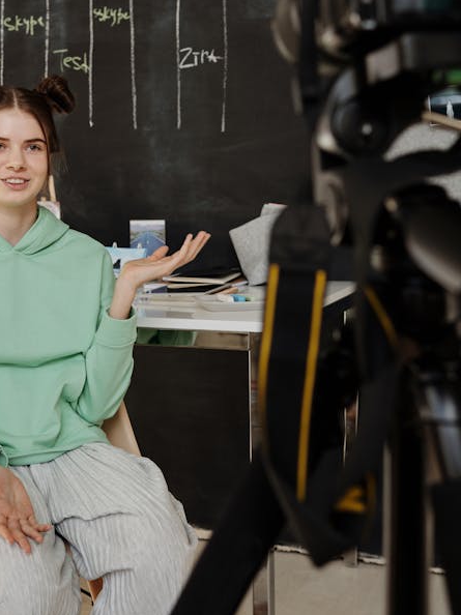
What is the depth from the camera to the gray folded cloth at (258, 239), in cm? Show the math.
Edge pixels: (271, 203), (250, 285)
Actual size across the line of sight ~ 22.3 cm
Size in pixels = sqrt((271 - 250)**2 + (285 - 203)**2) = 85 px
Focal length ~ 910 px
Distance from the camera = focal length * actual size / size in pixels = 910 * 22.3 / 85 = 238.7 cm
